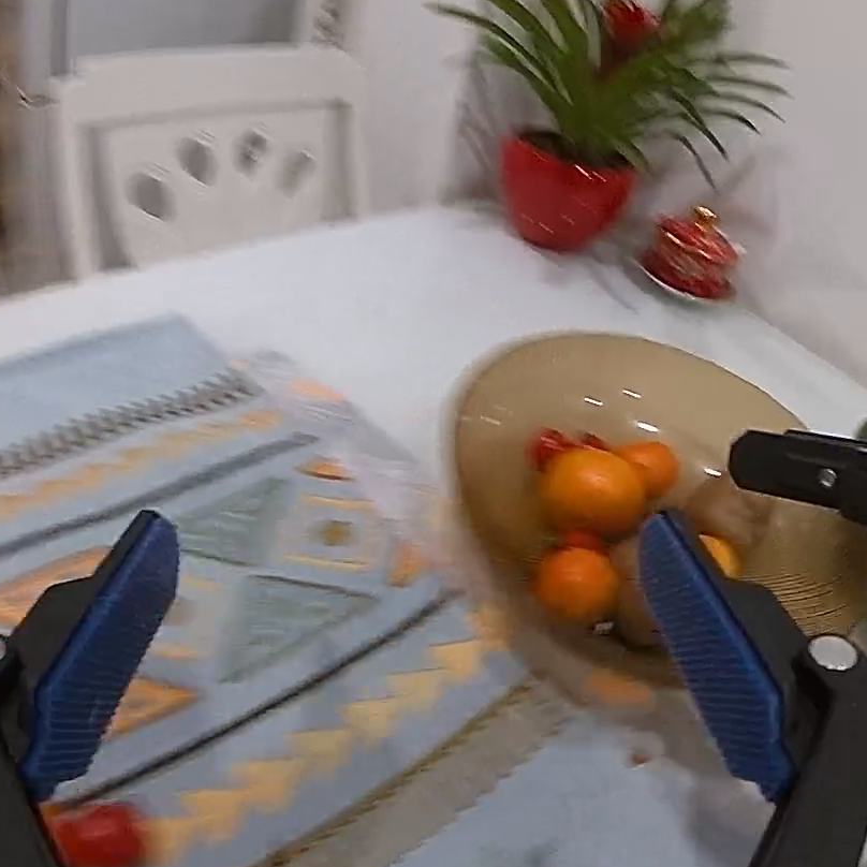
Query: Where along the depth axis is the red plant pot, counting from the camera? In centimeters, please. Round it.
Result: 68cm
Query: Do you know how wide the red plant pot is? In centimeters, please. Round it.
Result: 13cm
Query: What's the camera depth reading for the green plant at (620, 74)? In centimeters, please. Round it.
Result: 60cm
